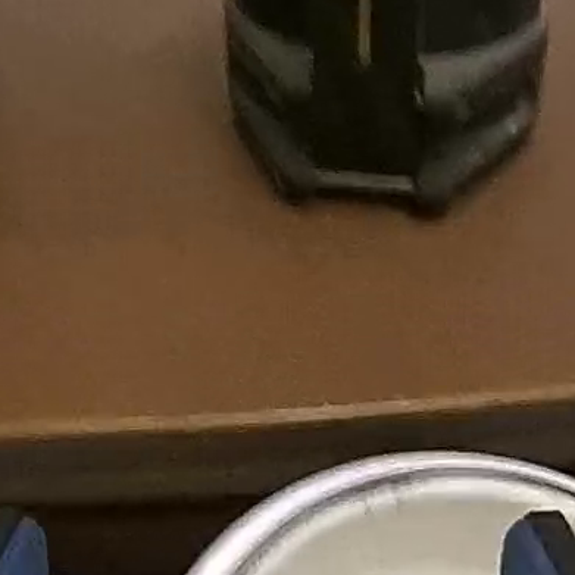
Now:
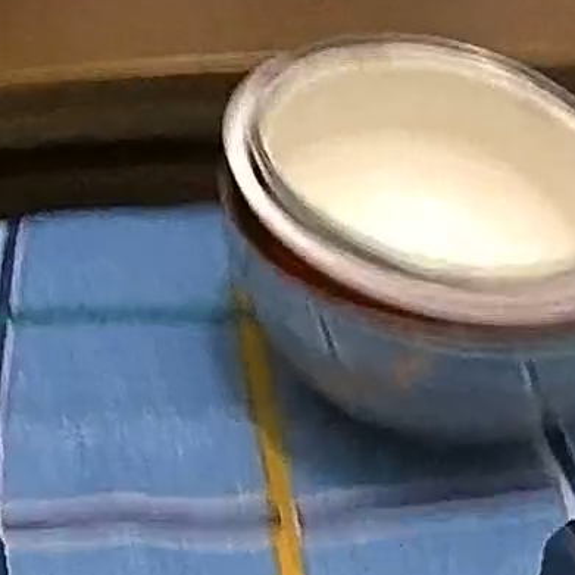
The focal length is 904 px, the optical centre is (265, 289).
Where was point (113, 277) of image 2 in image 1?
out of view
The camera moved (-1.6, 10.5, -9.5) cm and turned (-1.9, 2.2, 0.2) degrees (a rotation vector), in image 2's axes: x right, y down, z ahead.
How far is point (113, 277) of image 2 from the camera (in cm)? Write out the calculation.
Match in image 1: out of view, so can't triangulate
Depth ≈ 29.4 cm
